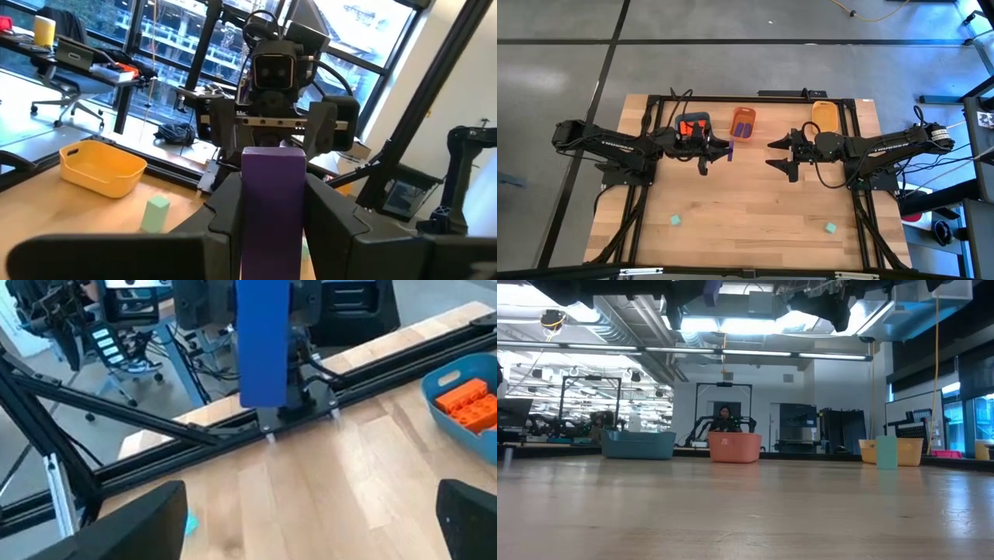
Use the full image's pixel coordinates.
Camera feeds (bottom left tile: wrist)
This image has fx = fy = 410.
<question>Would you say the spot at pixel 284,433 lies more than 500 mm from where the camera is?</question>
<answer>yes</answer>
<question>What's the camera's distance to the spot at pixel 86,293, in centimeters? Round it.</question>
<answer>~211 cm</answer>
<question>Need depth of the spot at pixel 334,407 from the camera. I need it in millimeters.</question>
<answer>~619 mm</answer>
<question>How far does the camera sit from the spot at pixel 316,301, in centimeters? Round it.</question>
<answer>~27 cm</answer>
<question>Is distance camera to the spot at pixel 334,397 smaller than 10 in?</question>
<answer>no</answer>
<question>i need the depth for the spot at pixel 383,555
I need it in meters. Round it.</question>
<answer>~0.39 m</answer>
